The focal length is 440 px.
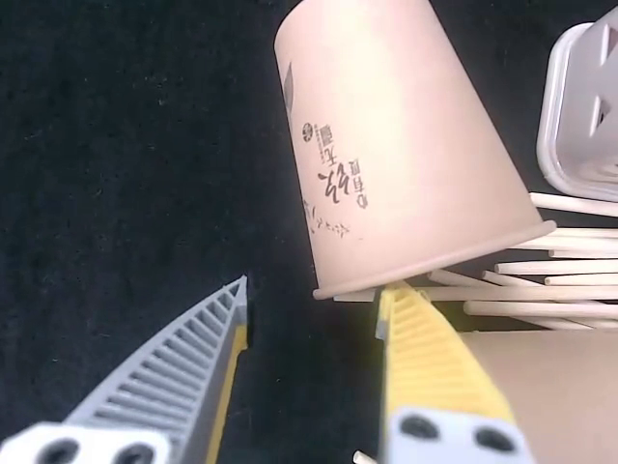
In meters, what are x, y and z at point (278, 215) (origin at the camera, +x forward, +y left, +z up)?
(0.176, 0.008, 0.005)

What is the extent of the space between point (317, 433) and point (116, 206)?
11.9 centimetres

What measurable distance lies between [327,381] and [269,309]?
0.119 ft

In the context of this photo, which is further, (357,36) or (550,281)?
(550,281)

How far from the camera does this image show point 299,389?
0.173 meters

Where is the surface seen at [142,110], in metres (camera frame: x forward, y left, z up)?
(0.175, 0.061, 0.046)

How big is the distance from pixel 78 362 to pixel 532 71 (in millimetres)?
217

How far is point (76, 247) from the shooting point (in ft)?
0.560

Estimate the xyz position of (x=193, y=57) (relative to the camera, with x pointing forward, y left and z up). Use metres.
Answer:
(0.177, 0.042, 0.068)

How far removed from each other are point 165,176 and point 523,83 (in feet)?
0.499

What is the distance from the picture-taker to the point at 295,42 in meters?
0.133

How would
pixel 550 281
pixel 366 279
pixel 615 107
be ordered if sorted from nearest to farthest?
pixel 366 279
pixel 615 107
pixel 550 281

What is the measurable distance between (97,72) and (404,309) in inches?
5.83

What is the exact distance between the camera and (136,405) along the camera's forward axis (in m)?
0.082

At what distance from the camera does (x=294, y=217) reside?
17.6 cm

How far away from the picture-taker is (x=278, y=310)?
0.571ft

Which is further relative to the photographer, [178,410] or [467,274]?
[467,274]

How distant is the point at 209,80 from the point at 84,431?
139 mm

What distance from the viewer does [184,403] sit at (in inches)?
3.32

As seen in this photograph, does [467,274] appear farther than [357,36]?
Yes

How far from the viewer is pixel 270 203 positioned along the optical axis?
176 mm

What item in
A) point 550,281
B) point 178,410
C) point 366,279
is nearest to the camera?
point 178,410

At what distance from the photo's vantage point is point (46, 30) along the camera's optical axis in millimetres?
174
